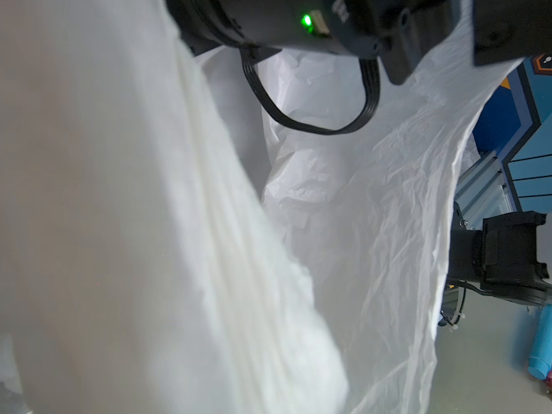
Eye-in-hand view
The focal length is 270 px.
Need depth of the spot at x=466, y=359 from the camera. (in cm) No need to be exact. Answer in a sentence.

Seen from the camera, the spot at x=466, y=359 lies at a depth of 45 centimetres.

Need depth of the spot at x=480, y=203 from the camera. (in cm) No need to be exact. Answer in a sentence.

Seen from the camera, the spot at x=480, y=203 lies at a depth of 51 centimetres.

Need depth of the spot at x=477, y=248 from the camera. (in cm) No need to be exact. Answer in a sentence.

Seen from the camera, the spot at x=477, y=248 lies at a depth of 33 centimetres.

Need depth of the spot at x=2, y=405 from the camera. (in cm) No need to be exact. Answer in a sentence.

Seen from the camera, the spot at x=2, y=405 lies at a depth of 17 centimetres.

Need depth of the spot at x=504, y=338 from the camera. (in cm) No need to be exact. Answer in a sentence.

Seen from the camera, the spot at x=504, y=338 lies at a depth of 52 centimetres.

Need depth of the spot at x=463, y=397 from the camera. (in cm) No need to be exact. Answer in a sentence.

Seen from the camera, the spot at x=463, y=397 lies at a depth of 44 centimetres.

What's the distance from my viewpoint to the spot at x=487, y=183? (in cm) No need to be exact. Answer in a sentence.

The z-distance from the camera to the spot at x=487, y=183 is 53 centimetres.

